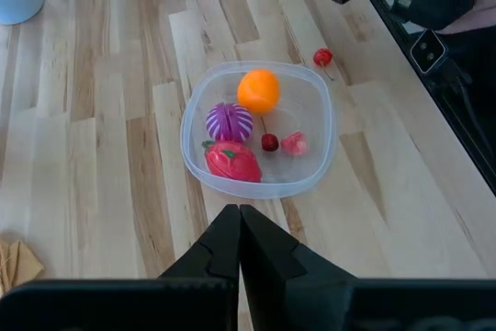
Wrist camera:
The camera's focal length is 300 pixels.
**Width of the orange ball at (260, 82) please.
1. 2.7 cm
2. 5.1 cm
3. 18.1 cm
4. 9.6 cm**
2. 5.1 cm

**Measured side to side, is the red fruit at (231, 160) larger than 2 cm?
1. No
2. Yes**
2. Yes

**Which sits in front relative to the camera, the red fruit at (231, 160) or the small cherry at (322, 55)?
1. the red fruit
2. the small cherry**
1. the red fruit

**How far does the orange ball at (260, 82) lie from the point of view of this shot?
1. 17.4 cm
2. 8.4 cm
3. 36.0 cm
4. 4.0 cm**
3. 36.0 cm

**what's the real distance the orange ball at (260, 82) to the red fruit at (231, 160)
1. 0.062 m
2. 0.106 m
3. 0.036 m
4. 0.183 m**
2. 0.106 m

